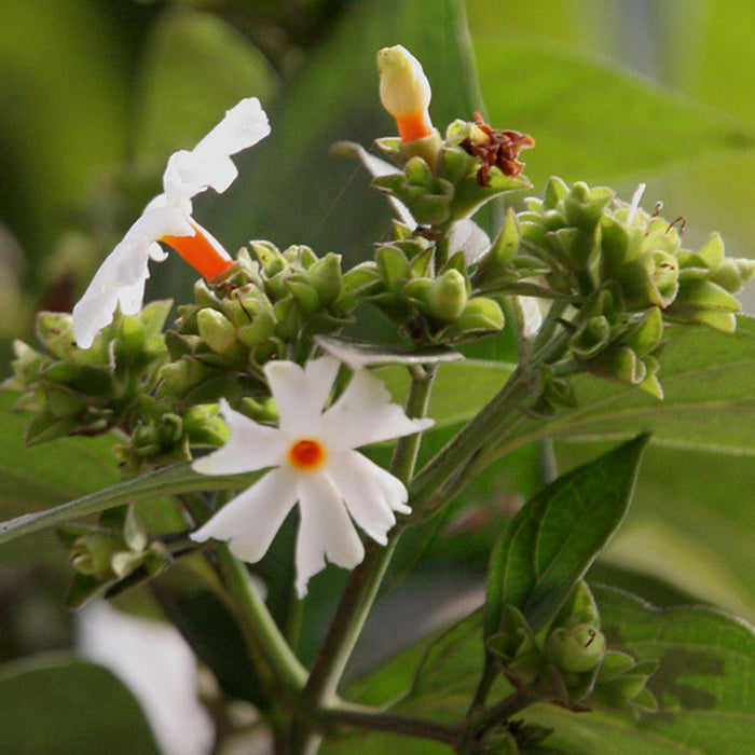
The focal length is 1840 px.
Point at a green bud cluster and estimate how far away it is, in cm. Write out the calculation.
Location: (254, 321)
Edges: (159, 393), (340, 261)
Size in pixels = √((340 - 159)² + (393 - 261)²) = 224 px
Physical size ≈ 2.2 cm
Depth = focal length × physical size / size in pixels = 1840 × 2.2 / 224 = 18.1 cm
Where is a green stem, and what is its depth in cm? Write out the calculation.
Location: (359, 587)
Edges: (301, 752), (434, 367)
Size in pixels = √((434 - 301)² + (752 - 367)²) = 407 px
Physical size ≈ 4.3 cm
Depth = focal length × physical size / size in pixels = 1840 × 4.3 / 407 = 19.4 cm
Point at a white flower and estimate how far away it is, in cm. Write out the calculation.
Location: (170, 222)
Edges: (78, 343), (259, 101)
Size in pixels = √((259 - 78)² + (343 - 101)²) = 302 px
Physical size ≈ 2.9 cm
Depth = focal length × physical size / size in pixels = 1840 × 2.9 / 302 = 17.7 cm
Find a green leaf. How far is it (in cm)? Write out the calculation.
Location: (595, 113)
Edges: (481, 79), (751, 148)
Size in pixels = √((751 - 481)² + (148 - 79)²) = 279 px
Physical size ≈ 4.2 cm
Depth = focal length × physical size / size in pixels = 1840 × 4.2 / 279 = 27.7 cm
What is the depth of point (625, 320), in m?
0.180
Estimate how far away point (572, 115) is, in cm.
28.5
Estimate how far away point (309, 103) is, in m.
0.256
